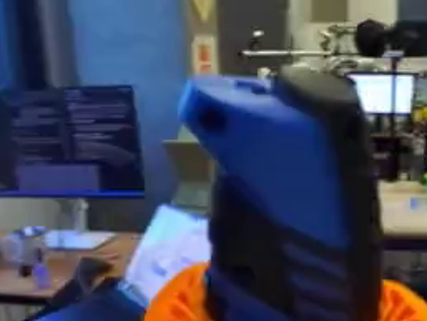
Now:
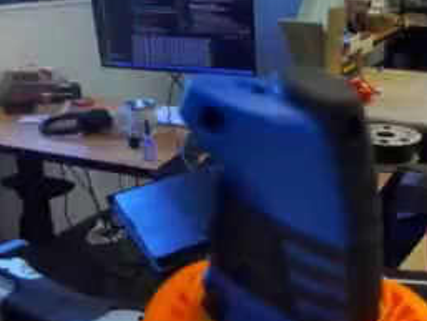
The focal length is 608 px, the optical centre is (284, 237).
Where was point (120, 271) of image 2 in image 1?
out of view
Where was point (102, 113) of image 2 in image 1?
out of view
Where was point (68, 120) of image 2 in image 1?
out of view
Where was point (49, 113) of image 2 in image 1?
out of view
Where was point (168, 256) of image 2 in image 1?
out of view
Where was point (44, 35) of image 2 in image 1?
out of view
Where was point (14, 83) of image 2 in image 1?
out of view
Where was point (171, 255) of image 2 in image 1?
out of view
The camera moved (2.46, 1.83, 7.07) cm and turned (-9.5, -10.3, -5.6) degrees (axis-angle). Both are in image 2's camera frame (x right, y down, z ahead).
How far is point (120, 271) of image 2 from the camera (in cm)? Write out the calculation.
Match in image 1: out of view, so can't triangulate
Depth by eye ≈ 273.9 cm
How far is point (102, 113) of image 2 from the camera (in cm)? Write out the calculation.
Match in image 1: out of view, so can't triangulate
Depth by eye ≈ 205.0 cm
